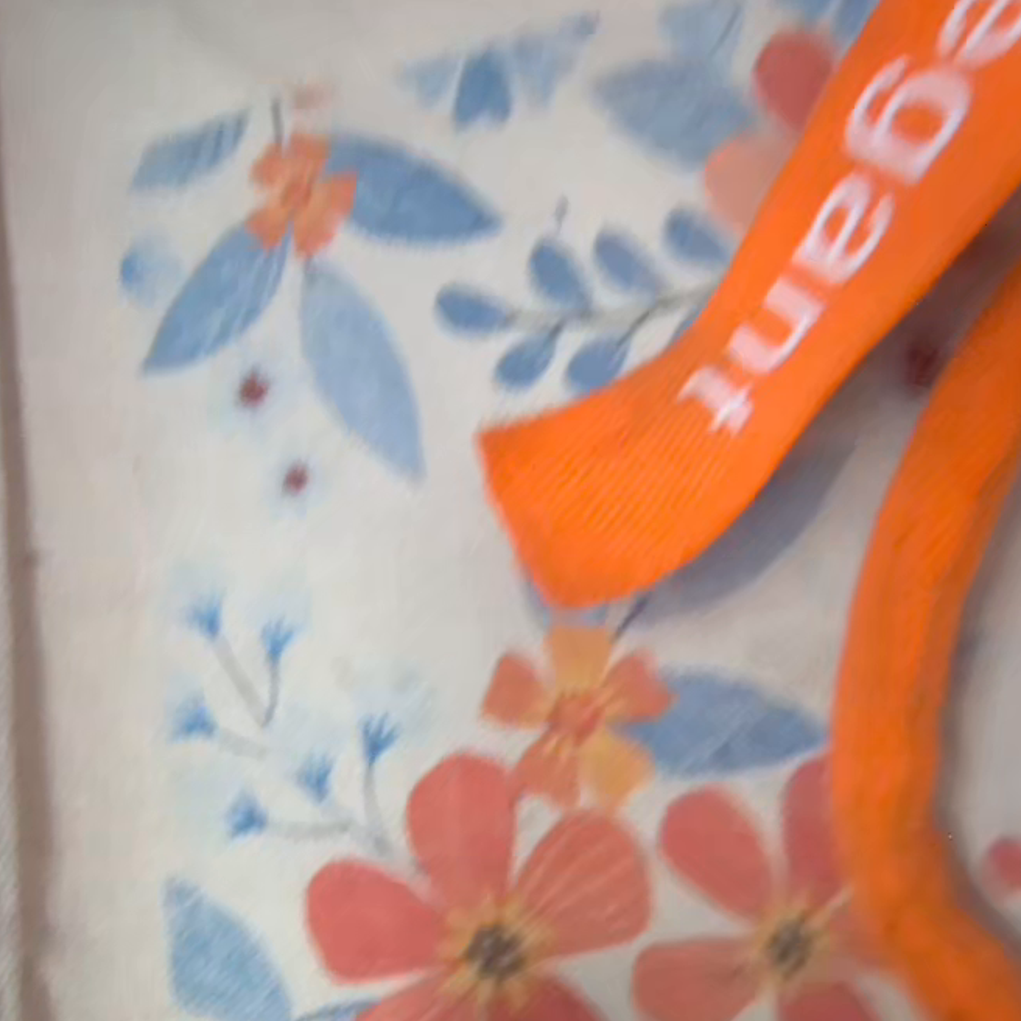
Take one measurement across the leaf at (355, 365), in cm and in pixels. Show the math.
True size ≈ 4.0 cm
Opposite edges: (309, 268), (409, 477)
Apparent size = sqrt((409 - 309)^2 + (477 - 268)^2) = 232 px
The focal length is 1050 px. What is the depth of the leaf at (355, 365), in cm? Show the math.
Distance from the camera = focal length * true size / apparent size = 1050 * 4.0 / 232 = 18.1 cm
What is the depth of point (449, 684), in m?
0.159
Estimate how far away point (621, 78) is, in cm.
17.2
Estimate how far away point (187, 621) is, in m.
0.171
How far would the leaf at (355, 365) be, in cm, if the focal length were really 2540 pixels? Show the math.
Distance from the camera = focal length * true size / apparent size = 2540 * 4.0 / 232 = 43.8 cm
